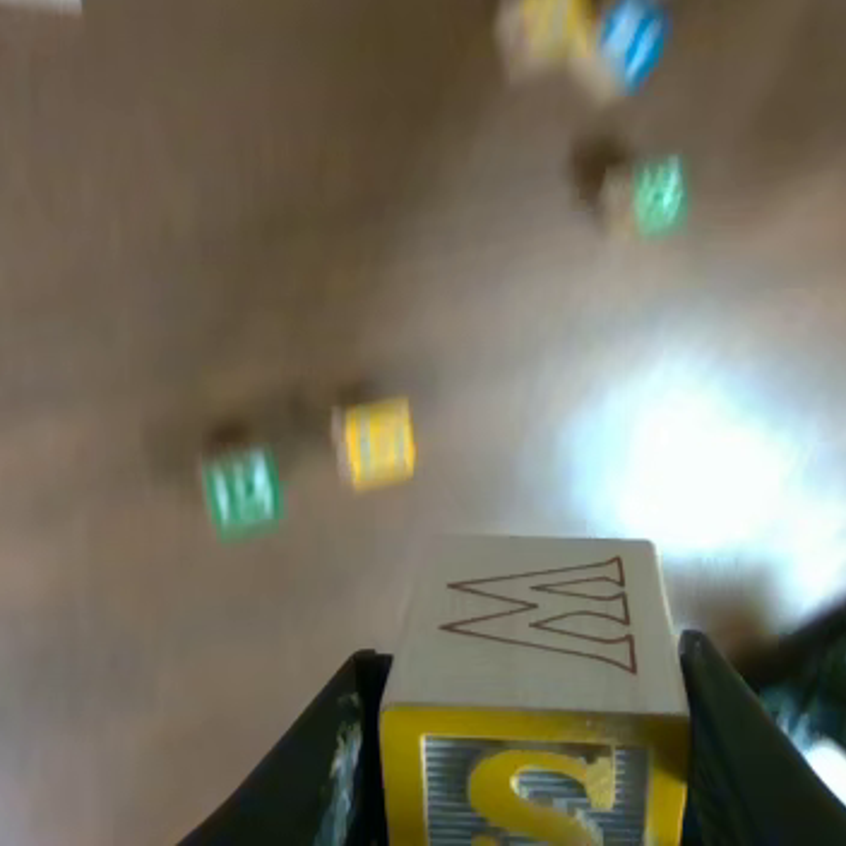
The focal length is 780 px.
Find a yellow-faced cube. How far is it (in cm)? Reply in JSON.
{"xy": [373, 429], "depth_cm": 36.7}
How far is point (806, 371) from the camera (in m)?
0.519
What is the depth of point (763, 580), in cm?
53.9
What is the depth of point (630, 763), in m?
0.076
